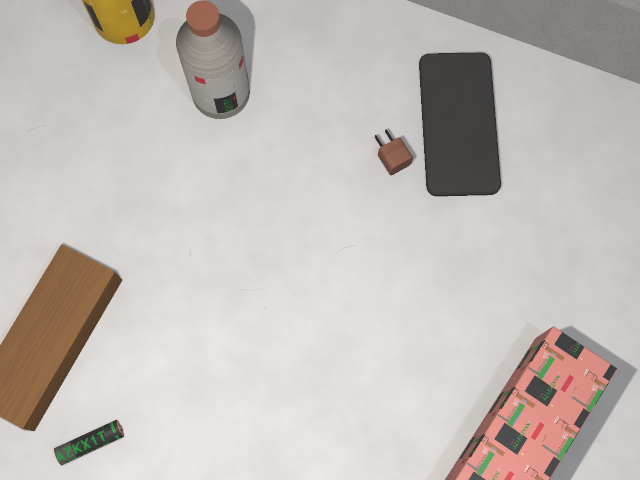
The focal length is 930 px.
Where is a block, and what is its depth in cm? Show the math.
Location: (51, 334)
Edges: (16, 320), (77, 355)
Size in pixels = √((77 − 16)² + (355 − 320)²) = 70 px
True size ≈ 6.8 cm
Depth = focal length × true size ÷ size in pixels = 930 × 6.8 ÷ 70 = 90.3 cm
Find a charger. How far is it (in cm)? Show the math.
Location: (394, 154)
Edges: (379, 158), (403, 143)
Size in pixels = √((403 − 379)² + (158 − 143)²) = 28 px
True size ≈ 2.9 cm
Depth = focal length × true size ÷ size in pixels = 930 × 2.9 ÷ 28 = 96.3 cm
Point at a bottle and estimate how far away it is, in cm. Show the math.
Location: (213, 61)
Edges: (182, 67), (243, 51)
Size in pixels = √((243 − 182)² + (67 − 51)²) = 63 px
True size ≈ 6.0 cm
Depth = focal length × true size ÷ size in pixels = 930 × 6.0 ÷ 63 = 88.6 cm
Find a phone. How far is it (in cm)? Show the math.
Location: (459, 124)
Edges: (455, 53), (464, 195)
Size in pixels = √((464 − 455)² + (195 − 53)²) = 142 px
True size ≈ 16.0 cm
Depth = focal length × true size ÷ size in pixels = 930 × 16.0 ÷ 142 = 104.8 cm
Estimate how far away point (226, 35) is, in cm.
87.2
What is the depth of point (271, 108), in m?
1.004
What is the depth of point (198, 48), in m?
0.868
